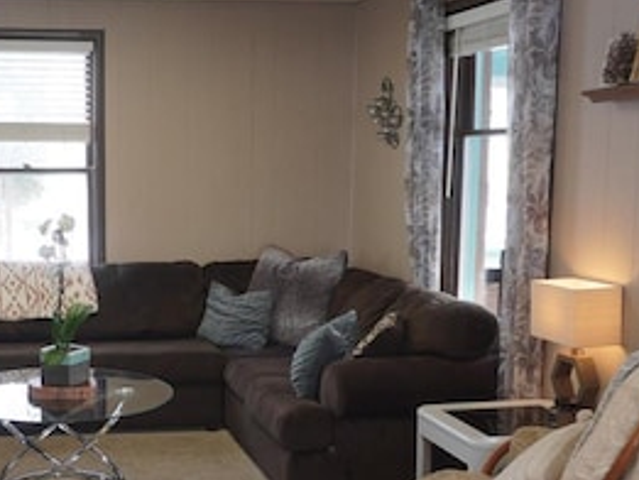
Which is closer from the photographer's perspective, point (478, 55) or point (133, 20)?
point (478, 55)

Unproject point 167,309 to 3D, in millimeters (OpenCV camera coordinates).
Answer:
(-884, 406, 6103)

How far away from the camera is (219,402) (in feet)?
18.5

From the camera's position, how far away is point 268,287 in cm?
612

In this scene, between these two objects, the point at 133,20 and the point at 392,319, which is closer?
the point at 392,319

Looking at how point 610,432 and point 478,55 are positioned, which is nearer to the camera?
point 610,432

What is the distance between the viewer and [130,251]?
643 centimetres

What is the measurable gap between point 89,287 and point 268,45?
1.86 metres

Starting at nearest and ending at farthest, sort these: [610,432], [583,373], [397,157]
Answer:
[610,432] → [583,373] → [397,157]

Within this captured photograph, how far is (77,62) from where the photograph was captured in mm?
6291

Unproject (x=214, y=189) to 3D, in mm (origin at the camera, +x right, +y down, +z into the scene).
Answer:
(-654, -310, 6543)

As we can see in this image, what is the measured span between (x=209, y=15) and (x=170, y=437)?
2.59 metres

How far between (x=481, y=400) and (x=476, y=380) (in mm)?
93

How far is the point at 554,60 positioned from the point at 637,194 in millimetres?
752

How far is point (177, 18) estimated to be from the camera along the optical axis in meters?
6.40

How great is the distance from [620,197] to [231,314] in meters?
2.51

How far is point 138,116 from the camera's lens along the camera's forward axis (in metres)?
6.36

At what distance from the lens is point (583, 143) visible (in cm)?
430

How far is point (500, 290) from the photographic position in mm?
4846

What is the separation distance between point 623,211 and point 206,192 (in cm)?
307

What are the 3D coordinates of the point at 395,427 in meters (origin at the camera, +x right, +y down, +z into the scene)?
(0.31, 0.79, 4.54)

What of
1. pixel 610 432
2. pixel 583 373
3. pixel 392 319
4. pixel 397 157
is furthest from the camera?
pixel 397 157

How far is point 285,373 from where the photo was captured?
203 inches
